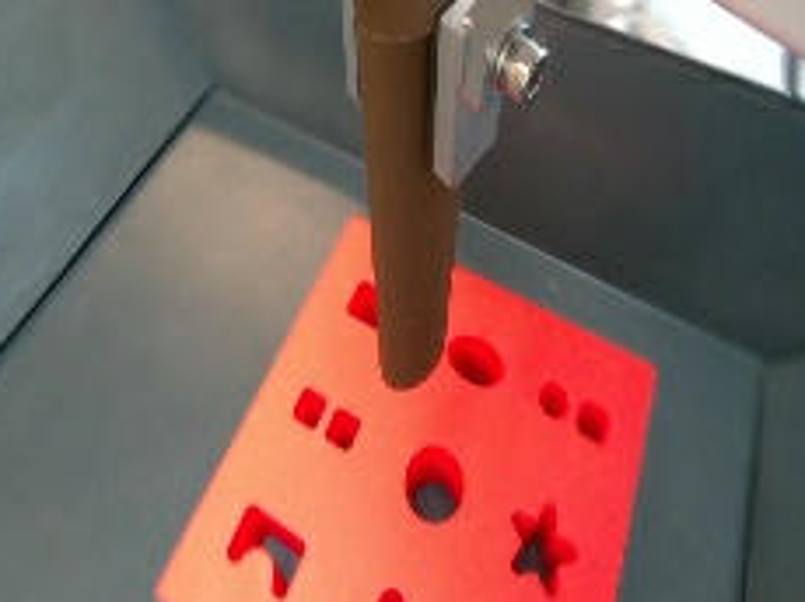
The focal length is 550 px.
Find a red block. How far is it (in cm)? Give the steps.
Location: (474, 519)
Edge pixels: (251, 417), (614, 599)
Size in pixels = sqrt((614 - 251)^2 + (599 - 417)^2) = 406 px
True size ≈ 22.3 cm
Distance from the camera = focal length * true size / size in pixels = 550 * 22.3 / 406 = 30.2 cm
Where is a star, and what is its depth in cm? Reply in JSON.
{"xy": [544, 551], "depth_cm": 32.7}
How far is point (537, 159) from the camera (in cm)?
42.8
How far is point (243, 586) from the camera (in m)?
0.30
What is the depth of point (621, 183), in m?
0.40
